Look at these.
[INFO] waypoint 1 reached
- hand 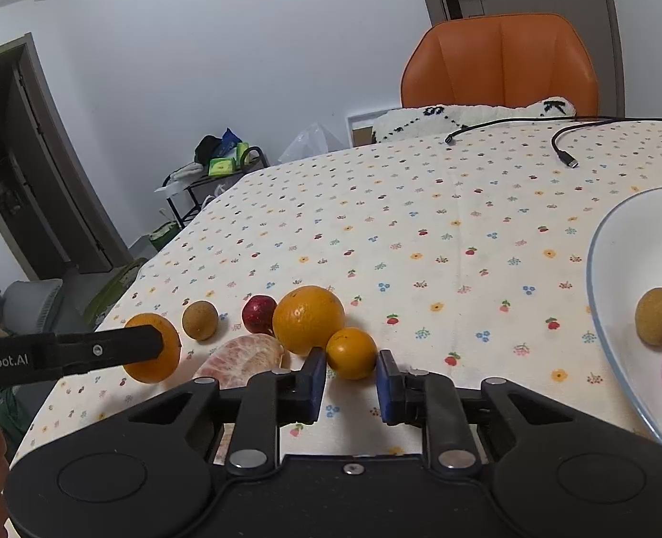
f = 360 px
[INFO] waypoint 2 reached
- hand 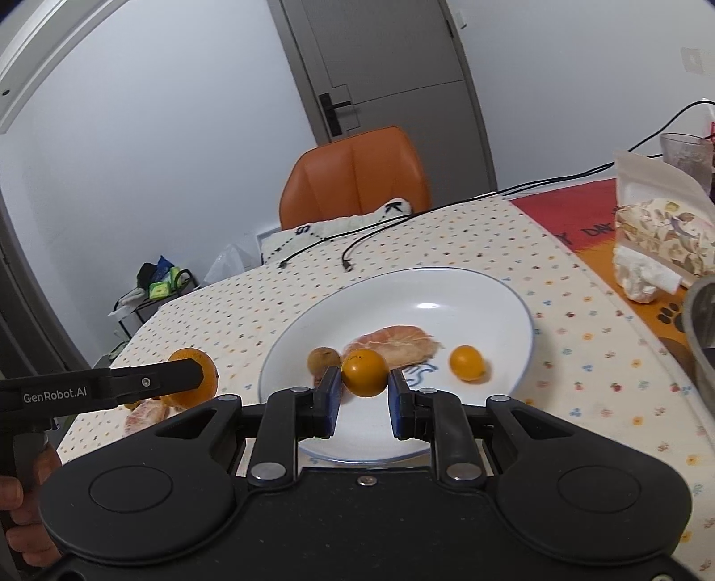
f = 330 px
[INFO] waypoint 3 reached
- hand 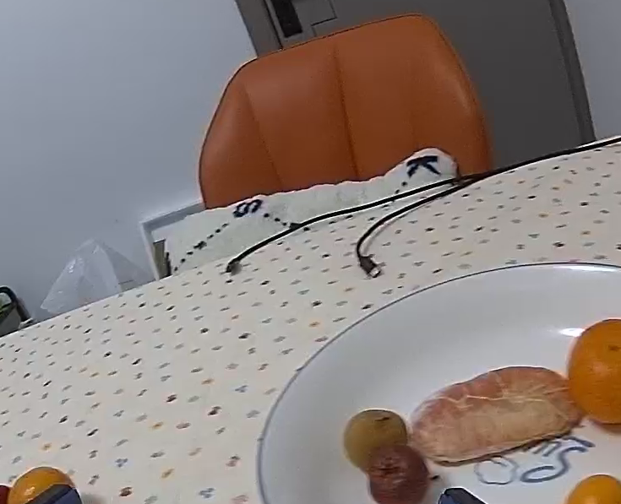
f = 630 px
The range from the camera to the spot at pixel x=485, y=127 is 82.4 cm.
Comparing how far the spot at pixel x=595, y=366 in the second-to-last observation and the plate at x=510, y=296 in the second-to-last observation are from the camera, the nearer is the spot at pixel x=595, y=366 in the second-to-last observation.
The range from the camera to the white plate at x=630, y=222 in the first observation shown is 14.2 cm.
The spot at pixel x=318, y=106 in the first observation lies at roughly 163.9 cm from the camera.
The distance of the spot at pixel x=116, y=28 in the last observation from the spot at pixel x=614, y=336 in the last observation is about 173.0 cm.
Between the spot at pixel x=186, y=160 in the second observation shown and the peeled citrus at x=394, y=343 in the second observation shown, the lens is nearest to the peeled citrus at x=394, y=343 in the second observation shown.
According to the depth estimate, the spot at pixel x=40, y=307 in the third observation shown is 196.4 cm from the camera.
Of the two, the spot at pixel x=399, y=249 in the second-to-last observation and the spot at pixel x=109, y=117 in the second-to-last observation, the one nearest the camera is the spot at pixel x=399, y=249 in the second-to-last observation.
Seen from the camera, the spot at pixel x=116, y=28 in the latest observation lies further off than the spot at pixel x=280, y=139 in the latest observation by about 65.1 cm.
